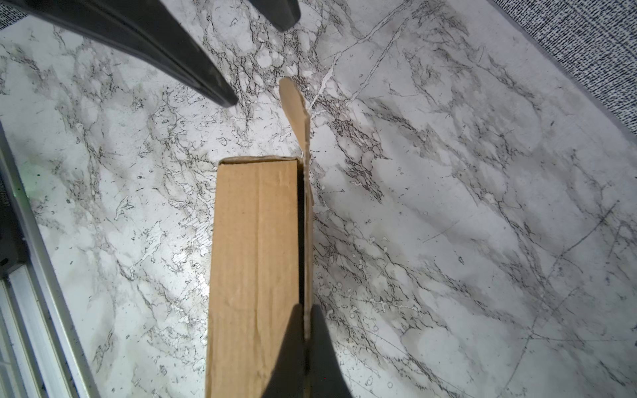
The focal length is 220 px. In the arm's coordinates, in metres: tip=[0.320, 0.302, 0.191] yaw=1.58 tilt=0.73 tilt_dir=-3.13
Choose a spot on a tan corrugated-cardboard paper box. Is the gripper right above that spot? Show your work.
Tan corrugated-cardboard paper box: at (242, 366)
Going straight down, the gripper lands at: (311, 280)
Offset right in the picture ≈ -0.030 m
Offset up in the picture ≈ -0.020 m
Picture right, in the arm's axes = (cos(yaw), sin(yaw)) = (cos(1.58), sin(1.58)) = (-0.009, 1.000)
Picture up, in the arm's axes = (-sin(yaw), cos(yaw)) = (-1.000, -0.009)
Move = offset right × picture right + offset up × picture up = -0.030 × (-0.009, 1.000) + (-0.020) × (-1.000, -0.009) = (0.020, -0.030) m
Goal = tip + move = (0.320, 0.302) + (0.020, -0.030) = (0.340, 0.272) m
Length of the move = √(0.020² + (-0.030)²) = 0.036 m
Lined up (within 0.02 m)? 0.036 ≥ 0.02, so no
